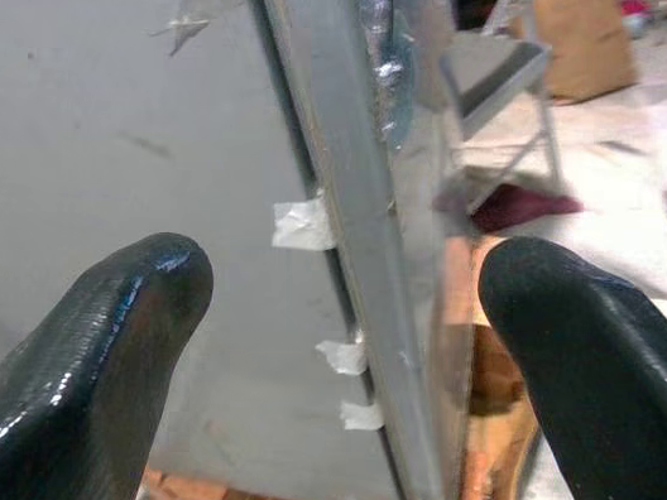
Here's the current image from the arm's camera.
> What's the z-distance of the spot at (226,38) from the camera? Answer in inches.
Approx. 9.1 in
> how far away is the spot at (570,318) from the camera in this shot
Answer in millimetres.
Approx. 78 mm
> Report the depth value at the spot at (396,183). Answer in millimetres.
Approx. 286 mm
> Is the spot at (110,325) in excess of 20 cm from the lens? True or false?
False
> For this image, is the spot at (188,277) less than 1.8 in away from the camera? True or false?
False
